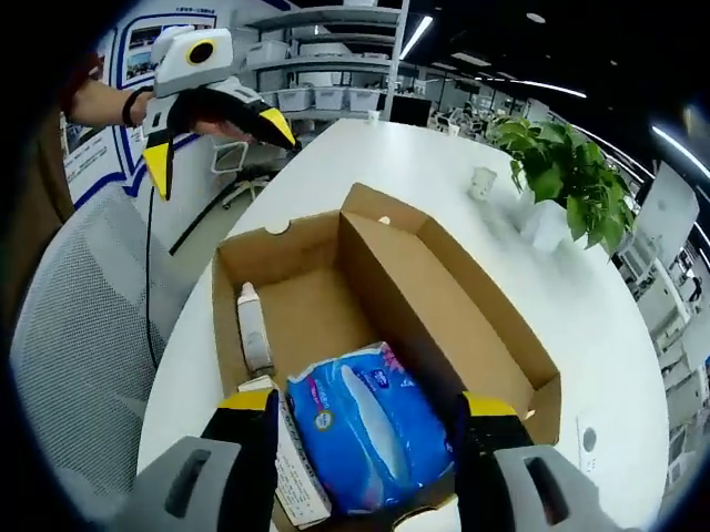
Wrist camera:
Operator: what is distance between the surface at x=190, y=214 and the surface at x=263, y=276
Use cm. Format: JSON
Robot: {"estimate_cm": 180.1}
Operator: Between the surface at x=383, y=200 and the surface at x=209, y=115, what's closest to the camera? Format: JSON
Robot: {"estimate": "surface at x=209, y=115"}
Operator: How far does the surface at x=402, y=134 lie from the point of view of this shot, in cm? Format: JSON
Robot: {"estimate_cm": 98.1}
